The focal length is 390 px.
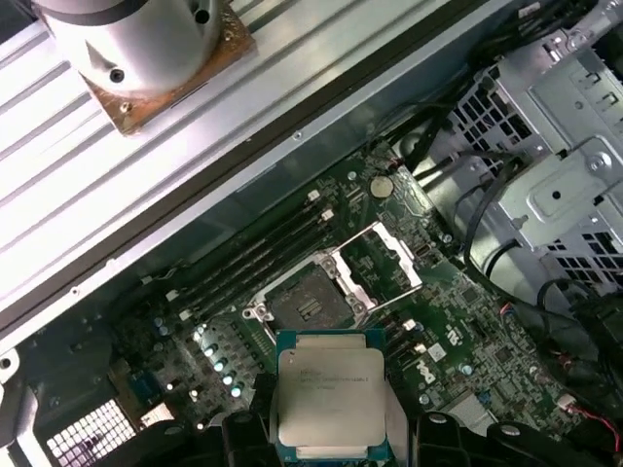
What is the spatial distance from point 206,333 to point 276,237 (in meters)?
0.104

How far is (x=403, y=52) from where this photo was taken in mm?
198

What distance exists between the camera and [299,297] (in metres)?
0.337

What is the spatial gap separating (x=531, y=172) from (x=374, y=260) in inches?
5.47

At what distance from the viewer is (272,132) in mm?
197

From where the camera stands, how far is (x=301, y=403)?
0.499ft

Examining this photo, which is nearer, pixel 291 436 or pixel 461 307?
pixel 291 436

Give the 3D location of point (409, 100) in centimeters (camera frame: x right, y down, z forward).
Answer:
(8.1, -11.2, 31.4)

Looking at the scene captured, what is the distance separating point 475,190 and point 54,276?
333mm

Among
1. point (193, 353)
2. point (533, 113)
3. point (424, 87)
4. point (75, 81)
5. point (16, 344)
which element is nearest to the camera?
point (16, 344)

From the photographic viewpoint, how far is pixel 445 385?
0.332m

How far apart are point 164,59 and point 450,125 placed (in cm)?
26.3

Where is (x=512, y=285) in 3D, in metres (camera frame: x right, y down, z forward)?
(0.186, 0.044, 0.351)

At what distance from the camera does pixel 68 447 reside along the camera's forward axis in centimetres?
23.5

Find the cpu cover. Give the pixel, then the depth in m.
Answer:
[381, 259], 0.341 m

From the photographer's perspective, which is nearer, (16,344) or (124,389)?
(16,344)

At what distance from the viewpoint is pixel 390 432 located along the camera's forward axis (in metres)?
0.138

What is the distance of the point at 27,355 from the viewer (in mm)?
209
